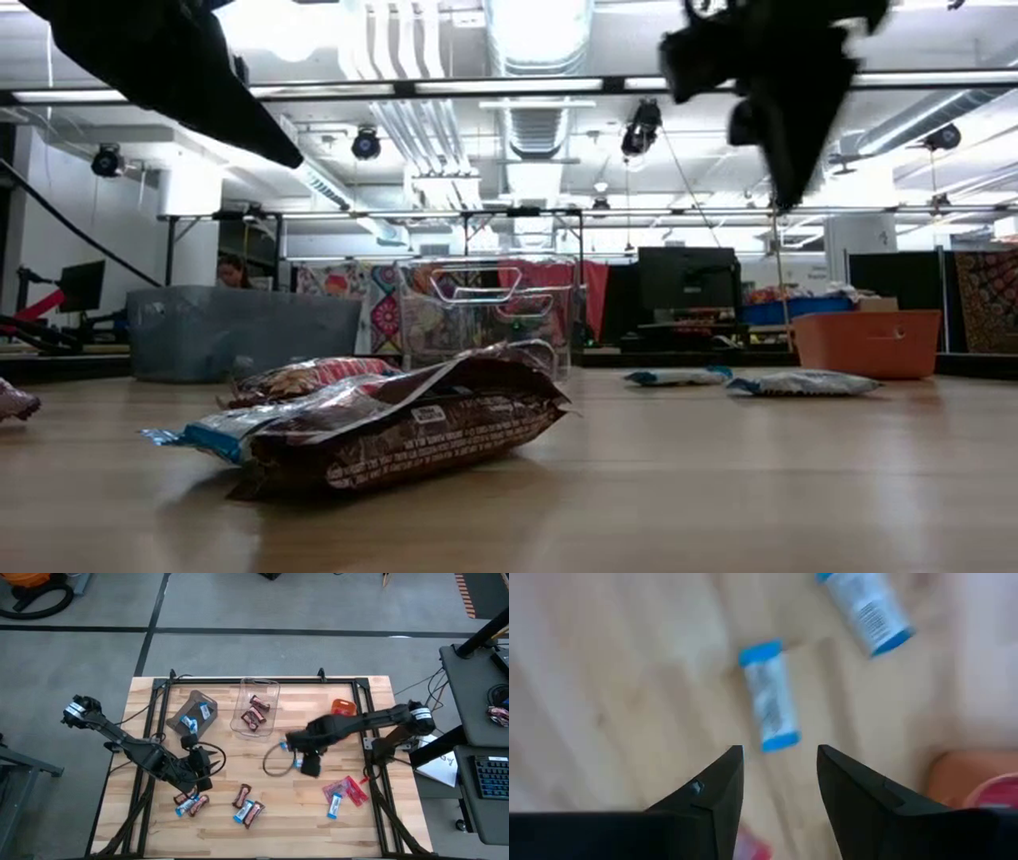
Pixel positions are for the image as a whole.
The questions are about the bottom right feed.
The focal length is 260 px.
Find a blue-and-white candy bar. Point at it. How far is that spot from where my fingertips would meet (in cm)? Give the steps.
Where the fingertips would meet: at (787, 759), depth ≈ 10.9 cm
Blue-and-white candy bar: at (769, 697), depth ≈ 22.2 cm
Forward = object depth - fingertip depth = 22.2 - 10.9 = 11.3 cm
Right of the fingertips ≈ -0.4 cm
Down from the fingertips ≈ -3.4 cm
Straight-line distance = sqrt(forward^2 + right^2 + down^2) = sqrt(11.3^2 + (-0.4)^2 + (-3.4)^2) = 11.8 cm
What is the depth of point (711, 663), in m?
0.224
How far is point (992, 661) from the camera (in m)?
0.226
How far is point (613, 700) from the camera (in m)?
0.234
